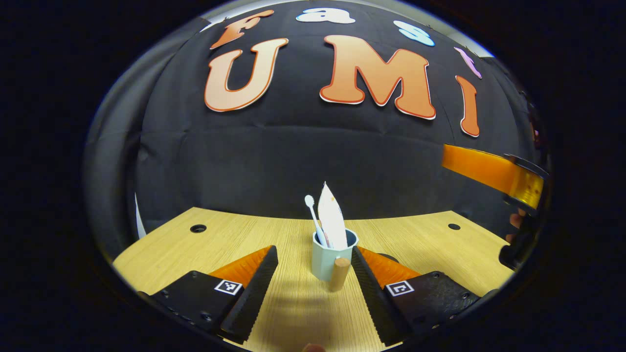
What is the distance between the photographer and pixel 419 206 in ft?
1.597

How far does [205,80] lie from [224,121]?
23.0cm

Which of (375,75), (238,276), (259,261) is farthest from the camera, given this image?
(375,75)

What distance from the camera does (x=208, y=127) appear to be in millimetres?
417

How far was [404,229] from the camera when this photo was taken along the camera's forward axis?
419mm

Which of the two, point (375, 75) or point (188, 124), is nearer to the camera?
point (375, 75)

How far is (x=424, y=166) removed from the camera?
433 millimetres

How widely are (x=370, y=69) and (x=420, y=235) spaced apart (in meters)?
0.585

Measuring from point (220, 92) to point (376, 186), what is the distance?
625mm

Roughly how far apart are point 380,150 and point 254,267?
440 millimetres

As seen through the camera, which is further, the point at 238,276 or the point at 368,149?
the point at 368,149

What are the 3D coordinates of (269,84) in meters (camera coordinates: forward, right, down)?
(0.367, -0.126, -0.312)

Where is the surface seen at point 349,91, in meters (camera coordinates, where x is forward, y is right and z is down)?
(0.361, 0.103, -0.271)

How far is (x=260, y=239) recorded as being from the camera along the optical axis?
38.2 centimetres

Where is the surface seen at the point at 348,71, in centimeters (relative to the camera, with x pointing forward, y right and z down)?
(33.5, 10.3, -34.3)

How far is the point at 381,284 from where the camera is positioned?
0.070 m

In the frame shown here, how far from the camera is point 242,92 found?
378 mm

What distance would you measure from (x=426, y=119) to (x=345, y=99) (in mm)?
278

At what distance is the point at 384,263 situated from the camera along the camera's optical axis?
0.322 ft

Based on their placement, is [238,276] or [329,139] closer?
[238,276]

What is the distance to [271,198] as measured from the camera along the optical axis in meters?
0.486

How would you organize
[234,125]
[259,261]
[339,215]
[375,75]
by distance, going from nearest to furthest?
[259,261], [339,215], [375,75], [234,125]

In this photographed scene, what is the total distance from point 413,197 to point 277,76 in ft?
2.082
